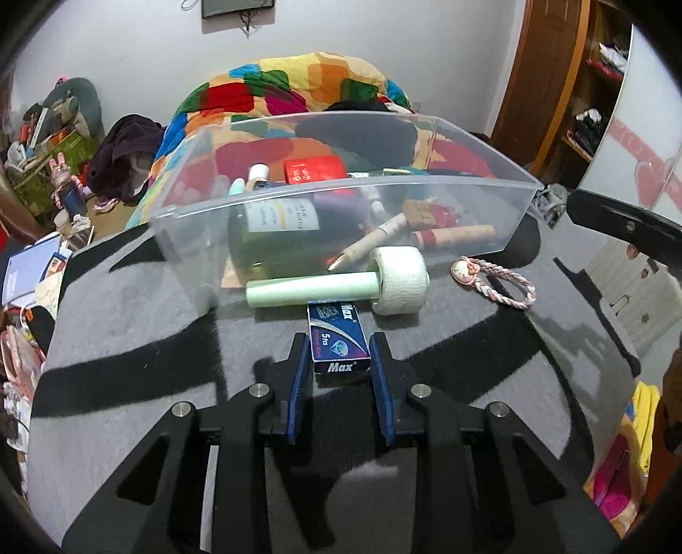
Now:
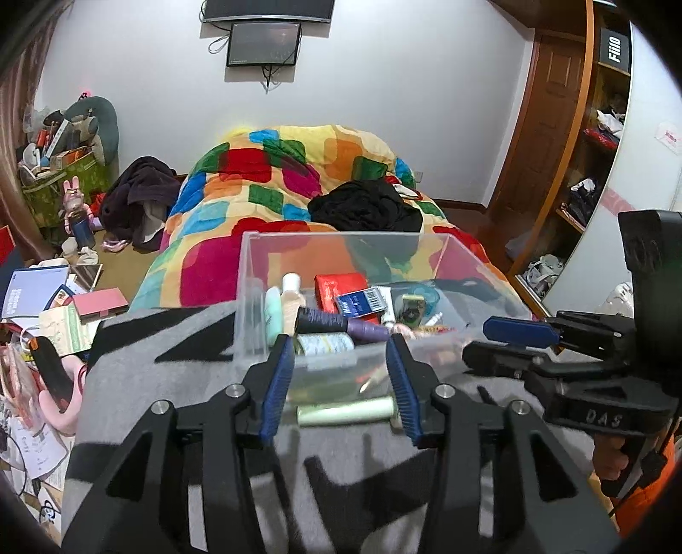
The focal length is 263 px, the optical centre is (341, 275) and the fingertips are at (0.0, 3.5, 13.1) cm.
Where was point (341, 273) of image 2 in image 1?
[312, 156]
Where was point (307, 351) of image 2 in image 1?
[249, 211]
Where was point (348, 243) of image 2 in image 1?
[324, 134]
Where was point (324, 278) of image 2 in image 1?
[292, 161]
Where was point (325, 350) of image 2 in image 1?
[274, 210]
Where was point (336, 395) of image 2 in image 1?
[297, 271]
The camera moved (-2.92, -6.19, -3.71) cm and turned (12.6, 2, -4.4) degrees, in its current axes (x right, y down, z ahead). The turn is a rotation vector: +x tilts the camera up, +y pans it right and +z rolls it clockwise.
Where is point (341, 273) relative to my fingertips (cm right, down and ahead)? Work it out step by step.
Match in image 1: (312, 156)
Lens distortion: too large to triangulate
Depth ≈ 30.8 cm
Right of the camera = (x − centre x) × depth ÷ focal length = (341 − 341) × 30.8 ÷ 263 = 0.0 cm
Down from the camera = (y − centre y) × depth ÷ focal length = (273 − 275) × 30.8 ÷ 263 = -0.2 cm
From the fingertips = (right, down, depth) − fingertips = (0.0, -0.2, 30.8) − (0.0, 3.5, 13.1) = (0.0, -3.7, 17.7) cm
Between the fingers? no
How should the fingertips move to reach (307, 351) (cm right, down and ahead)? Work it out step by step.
Match in image 1: (249, 211)
Lens distortion: too large to triangulate
Depth ≈ 17.2 cm
Right of the camera ≈ -2.3 cm
Down from the camera ≈ 5.2 cm
From the fingertips = (right, down, depth) − fingertips = (-2.3, 5.2, 17.2) − (0.0, 3.5, 13.1) = (-2.3, 1.7, 4.1) cm
Between the fingers? no
